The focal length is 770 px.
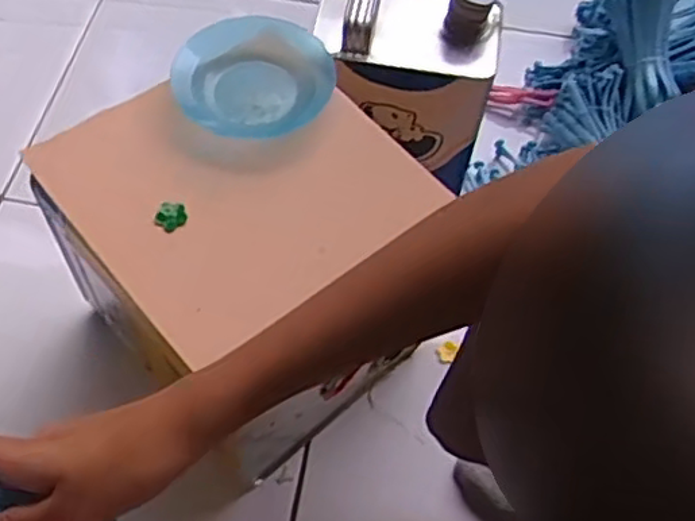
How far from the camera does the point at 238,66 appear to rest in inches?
24.52

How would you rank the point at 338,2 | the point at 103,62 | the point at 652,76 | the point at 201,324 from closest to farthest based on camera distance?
the point at 201,324
the point at 652,76
the point at 338,2
the point at 103,62

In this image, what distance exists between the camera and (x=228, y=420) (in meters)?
0.35

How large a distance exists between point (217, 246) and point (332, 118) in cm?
13.6

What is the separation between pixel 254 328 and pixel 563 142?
0.48 meters

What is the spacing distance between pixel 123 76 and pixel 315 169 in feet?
2.31

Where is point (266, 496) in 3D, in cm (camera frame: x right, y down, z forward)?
(-7.3, 21.3, 69.2)

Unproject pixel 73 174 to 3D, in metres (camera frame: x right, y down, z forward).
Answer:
(-0.202, -0.063, 0.556)

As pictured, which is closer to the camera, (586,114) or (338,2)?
(586,114)

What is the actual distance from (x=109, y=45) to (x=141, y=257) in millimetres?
690

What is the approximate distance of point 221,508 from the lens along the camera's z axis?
0.68m

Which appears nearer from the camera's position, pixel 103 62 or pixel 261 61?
pixel 261 61

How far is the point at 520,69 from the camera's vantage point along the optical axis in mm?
1035

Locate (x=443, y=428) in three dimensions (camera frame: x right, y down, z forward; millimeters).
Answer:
(76, 133, 613)

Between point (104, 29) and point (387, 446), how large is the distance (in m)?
0.74

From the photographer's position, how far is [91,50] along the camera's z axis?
1124 millimetres

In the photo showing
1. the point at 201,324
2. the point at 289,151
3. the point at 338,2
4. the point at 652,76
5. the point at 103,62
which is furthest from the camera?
the point at 103,62

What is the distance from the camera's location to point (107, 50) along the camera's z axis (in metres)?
1.12

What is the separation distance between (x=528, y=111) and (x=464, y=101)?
27.2 cm

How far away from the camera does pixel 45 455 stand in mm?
337

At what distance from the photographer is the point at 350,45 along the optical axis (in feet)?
2.19

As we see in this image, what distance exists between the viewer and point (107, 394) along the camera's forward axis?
3.134 feet

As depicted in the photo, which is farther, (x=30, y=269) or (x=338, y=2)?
(x=338, y=2)
